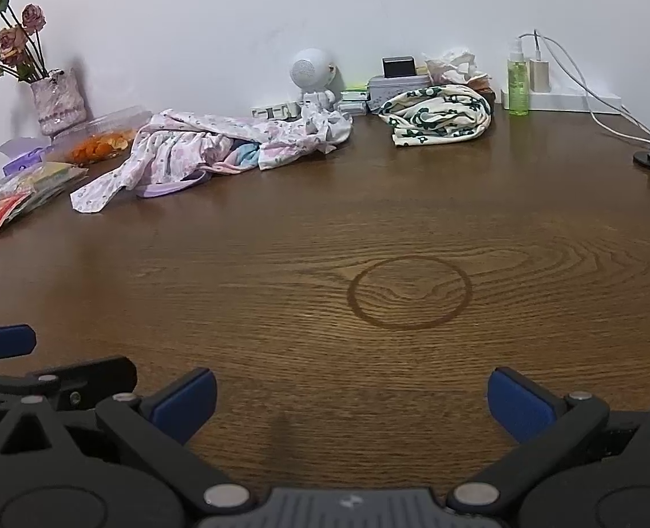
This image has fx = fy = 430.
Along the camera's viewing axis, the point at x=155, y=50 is 0.844 m out.
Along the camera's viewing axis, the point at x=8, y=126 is 1.098 m out.
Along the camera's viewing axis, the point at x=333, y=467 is 0.168 m out.
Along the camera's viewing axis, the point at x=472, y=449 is 0.162 m out.
